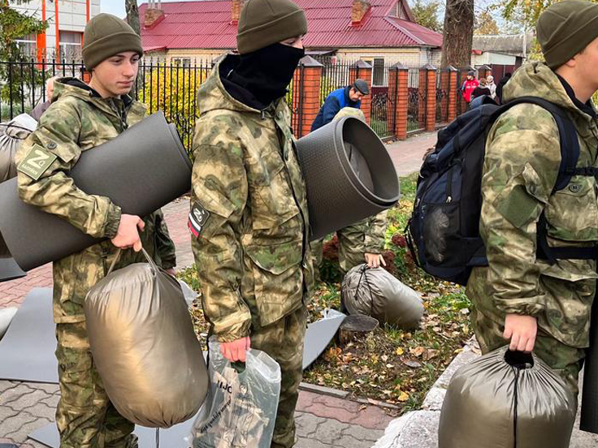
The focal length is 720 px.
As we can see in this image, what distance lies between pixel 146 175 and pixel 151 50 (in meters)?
37.4

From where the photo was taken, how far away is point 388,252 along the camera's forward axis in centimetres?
603

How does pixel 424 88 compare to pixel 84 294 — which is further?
pixel 424 88

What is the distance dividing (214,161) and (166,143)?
183 millimetres

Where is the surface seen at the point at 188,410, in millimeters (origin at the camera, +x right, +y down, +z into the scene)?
(-380, 639, 2452)

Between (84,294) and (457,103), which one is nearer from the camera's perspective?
(84,294)

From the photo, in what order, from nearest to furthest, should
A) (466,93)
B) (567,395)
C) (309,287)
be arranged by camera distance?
(567,395) → (309,287) → (466,93)

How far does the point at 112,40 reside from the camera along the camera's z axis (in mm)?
2595

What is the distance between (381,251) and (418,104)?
1761 centimetres

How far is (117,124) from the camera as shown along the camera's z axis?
273 cm

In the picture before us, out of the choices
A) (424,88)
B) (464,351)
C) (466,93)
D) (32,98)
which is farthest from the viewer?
(424,88)

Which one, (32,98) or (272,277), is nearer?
(272,277)

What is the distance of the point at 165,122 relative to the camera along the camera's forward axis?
2516 mm

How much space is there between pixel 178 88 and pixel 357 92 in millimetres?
4800

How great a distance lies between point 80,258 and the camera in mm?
2622

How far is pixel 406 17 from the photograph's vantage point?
4033 centimetres

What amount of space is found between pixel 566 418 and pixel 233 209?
1.26 m

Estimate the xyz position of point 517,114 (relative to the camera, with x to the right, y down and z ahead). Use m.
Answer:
(0.73, -0.37, 2.48)

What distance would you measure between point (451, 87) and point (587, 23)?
20.5 m

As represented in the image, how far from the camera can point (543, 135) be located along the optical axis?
2423 millimetres

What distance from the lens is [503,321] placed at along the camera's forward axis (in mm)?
2607

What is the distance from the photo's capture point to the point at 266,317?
2661 mm

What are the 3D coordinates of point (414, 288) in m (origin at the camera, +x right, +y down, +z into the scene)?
(0.99, 0.55, 6.26)
